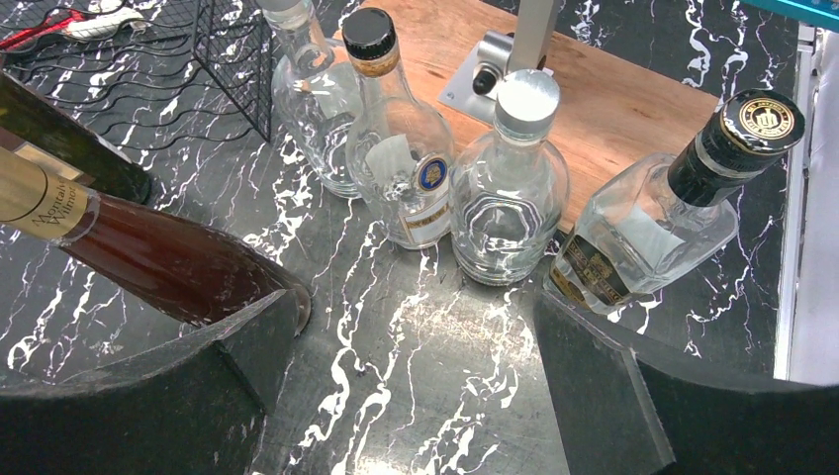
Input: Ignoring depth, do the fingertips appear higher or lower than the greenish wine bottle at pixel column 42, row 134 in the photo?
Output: Lower.
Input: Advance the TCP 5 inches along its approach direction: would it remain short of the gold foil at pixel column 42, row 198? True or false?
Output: False.
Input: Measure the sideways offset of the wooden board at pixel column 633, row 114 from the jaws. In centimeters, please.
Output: 24.2 centimeters right.
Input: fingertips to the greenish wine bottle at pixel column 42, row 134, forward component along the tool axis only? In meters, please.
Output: 0.240 meters.
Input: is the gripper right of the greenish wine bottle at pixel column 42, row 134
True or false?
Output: True.
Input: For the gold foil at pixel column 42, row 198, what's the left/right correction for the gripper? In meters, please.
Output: 0.158 meters left.
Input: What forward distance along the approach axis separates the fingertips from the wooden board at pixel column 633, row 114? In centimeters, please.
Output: 32.6 centimeters.
